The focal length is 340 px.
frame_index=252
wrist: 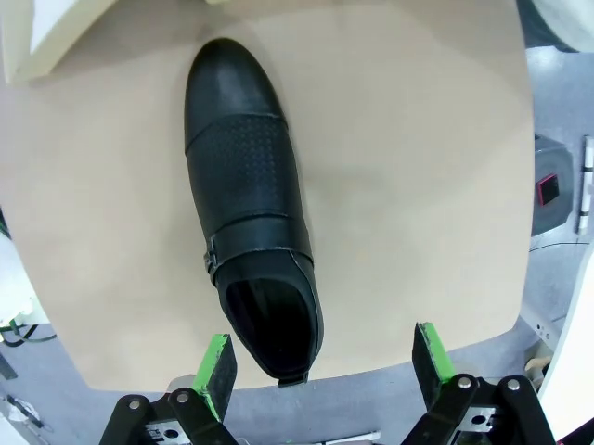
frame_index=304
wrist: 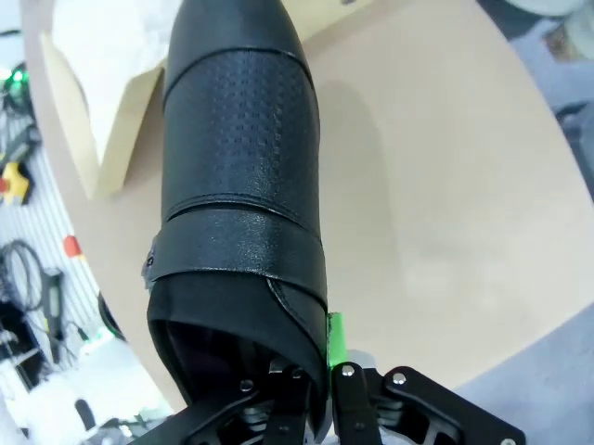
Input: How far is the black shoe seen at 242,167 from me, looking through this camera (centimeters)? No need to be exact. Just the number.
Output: 11
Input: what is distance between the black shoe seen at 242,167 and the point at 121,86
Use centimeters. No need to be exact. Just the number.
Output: 24
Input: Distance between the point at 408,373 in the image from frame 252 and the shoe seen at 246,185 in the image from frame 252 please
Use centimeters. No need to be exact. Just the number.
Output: 164
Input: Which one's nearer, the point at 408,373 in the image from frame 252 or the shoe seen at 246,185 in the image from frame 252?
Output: shoe seen at 246,185 in the image from frame 252
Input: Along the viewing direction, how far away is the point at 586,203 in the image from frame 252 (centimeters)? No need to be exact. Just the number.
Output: 120
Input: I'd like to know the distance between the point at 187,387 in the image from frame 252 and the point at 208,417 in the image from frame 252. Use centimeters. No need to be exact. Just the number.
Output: 2
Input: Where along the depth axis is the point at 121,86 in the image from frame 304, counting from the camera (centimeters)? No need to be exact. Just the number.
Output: 26
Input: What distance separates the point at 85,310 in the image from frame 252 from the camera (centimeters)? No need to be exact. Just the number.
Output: 34
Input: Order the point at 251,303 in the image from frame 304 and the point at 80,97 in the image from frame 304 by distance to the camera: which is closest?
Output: point at 251,303 in the image from frame 304
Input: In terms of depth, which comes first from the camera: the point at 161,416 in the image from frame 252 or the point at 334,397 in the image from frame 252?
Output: point at 161,416 in the image from frame 252
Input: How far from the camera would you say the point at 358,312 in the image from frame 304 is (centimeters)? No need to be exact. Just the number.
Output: 33
